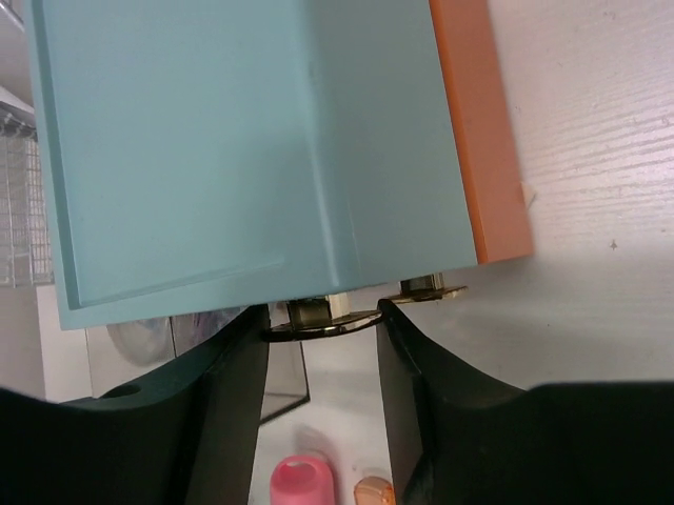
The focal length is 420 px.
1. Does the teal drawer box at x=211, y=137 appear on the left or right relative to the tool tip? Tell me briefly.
I'd say left.
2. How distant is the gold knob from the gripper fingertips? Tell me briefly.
0.028 m.
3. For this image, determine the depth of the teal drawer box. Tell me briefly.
Around 0.107 m.
